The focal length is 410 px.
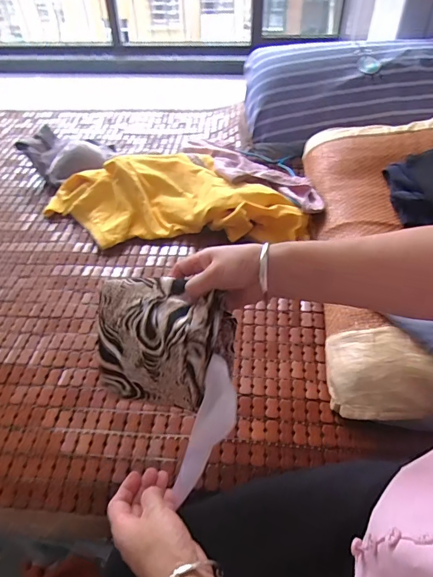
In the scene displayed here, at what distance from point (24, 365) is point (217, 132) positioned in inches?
28.37

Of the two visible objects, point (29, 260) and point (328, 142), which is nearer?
point (29, 260)

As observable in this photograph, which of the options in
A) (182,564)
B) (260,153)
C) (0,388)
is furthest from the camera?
(260,153)

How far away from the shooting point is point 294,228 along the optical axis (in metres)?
0.72

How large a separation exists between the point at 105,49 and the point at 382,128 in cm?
191.4

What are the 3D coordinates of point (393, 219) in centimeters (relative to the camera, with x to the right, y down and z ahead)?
(29.3, -11.4, 67.3)

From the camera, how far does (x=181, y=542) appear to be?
33.8 cm

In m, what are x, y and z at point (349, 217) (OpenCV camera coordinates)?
(0.223, -0.120, 0.682)

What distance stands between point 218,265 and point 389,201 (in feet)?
1.42

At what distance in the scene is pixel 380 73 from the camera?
33.73 inches

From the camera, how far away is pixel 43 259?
0.71m

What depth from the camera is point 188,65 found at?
2.21m

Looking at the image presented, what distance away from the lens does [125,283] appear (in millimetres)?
461

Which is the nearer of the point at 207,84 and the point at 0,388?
the point at 0,388

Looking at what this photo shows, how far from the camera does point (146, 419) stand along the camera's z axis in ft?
1.69

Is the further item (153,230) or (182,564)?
(153,230)

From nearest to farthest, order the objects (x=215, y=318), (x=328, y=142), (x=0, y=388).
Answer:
(x=215, y=318) < (x=0, y=388) < (x=328, y=142)

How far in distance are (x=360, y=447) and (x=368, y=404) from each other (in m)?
0.05

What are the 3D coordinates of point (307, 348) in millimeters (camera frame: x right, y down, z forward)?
(131, 87, 587)

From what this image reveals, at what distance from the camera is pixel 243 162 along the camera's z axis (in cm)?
80.7

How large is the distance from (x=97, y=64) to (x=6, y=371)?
83.05 inches

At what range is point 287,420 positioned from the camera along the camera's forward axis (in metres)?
0.52

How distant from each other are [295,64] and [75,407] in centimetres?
81.3
